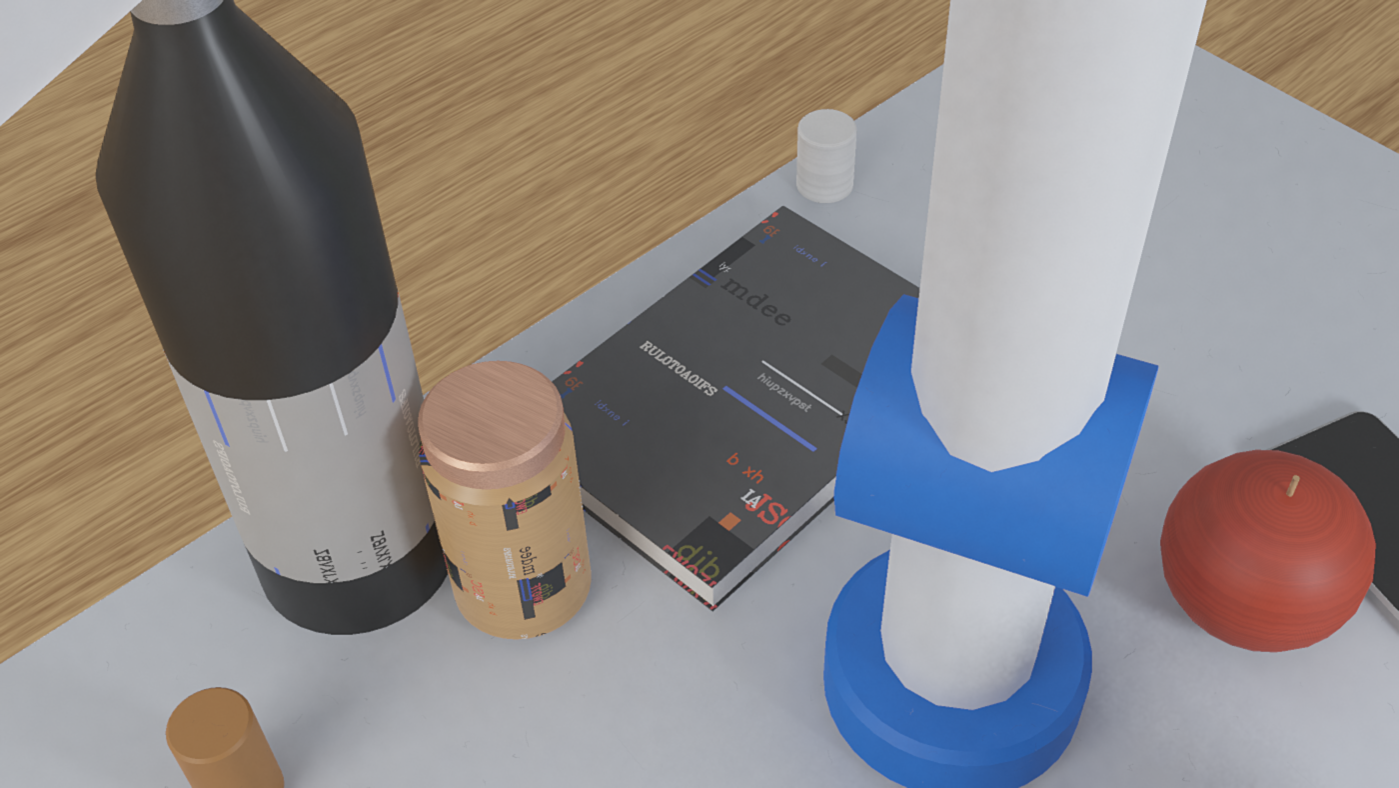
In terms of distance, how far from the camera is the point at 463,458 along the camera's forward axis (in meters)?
0.590

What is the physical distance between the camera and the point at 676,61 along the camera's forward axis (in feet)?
7.137

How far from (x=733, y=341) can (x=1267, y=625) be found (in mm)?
275

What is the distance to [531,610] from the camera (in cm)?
65.7

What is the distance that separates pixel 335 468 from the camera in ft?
1.969

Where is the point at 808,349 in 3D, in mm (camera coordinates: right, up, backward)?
(52, 21, -758)

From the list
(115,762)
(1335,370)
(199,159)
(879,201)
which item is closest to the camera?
(199,159)

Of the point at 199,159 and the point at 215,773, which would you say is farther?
the point at 215,773

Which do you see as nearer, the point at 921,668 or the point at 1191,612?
the point at 921,668

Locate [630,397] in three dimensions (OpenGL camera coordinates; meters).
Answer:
(-0.032, -0.002, -0.741)

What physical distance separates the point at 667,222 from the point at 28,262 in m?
0.785

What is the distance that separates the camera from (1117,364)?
51.2 centimetres

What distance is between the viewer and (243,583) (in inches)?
27.59

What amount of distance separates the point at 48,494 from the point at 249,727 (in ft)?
4.062

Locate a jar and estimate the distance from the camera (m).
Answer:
(506, 498), 0.600 m

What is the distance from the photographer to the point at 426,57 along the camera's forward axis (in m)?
2.195

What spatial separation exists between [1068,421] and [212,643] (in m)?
0.390

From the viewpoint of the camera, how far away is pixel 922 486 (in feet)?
1.671
